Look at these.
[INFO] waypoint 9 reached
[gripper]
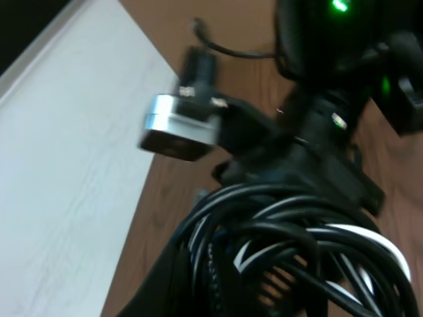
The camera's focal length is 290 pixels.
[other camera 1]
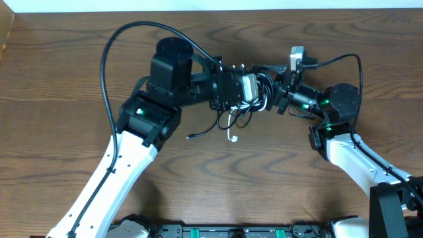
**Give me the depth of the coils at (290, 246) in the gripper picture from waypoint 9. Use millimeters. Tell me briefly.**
Estimated at 118 mm.

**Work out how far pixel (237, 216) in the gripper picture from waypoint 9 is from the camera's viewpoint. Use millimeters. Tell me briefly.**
Somewhere near 116 mm.

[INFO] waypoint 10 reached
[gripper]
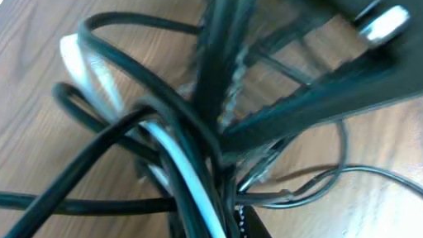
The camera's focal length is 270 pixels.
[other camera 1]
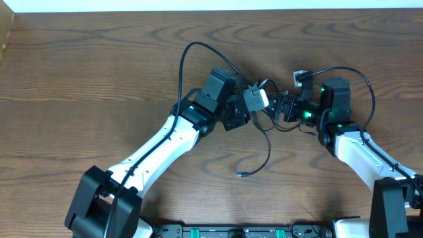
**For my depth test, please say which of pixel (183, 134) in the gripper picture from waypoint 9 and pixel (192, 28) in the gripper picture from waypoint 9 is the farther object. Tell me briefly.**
Pixel (192, 28) in the gripper picture from waypoint 9, by depth.

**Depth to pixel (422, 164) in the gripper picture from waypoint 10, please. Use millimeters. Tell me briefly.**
Estimated at 203 mm.

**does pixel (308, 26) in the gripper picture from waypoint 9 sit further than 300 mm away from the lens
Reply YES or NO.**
NO.

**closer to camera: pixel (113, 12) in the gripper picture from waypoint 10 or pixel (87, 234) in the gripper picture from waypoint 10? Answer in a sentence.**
Pretty sure it's pixel (87, 234) in the gripper picture from waypoint 10.

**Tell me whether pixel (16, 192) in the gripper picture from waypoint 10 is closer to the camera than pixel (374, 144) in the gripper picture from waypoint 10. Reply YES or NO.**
NO.

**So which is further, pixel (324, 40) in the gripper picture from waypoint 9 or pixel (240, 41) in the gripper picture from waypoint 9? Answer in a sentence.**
Pixel (240, 41) in the gripper picture from waypoint 9 is farther.

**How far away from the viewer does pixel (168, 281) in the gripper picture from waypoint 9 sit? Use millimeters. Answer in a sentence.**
It's about 69 mm away.

